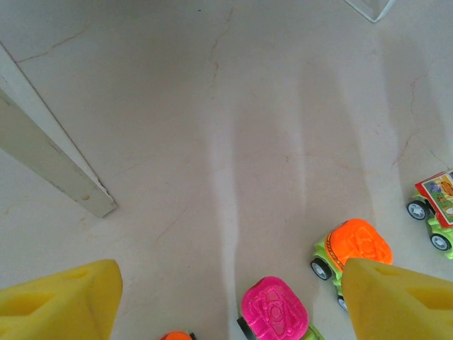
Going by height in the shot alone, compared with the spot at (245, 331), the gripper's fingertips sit higher.
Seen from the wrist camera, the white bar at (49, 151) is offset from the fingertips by 62 millimetres to the left.
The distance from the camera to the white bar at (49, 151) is 95 millimetres.
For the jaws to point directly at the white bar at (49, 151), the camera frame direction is up.
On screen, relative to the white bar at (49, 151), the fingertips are lower.
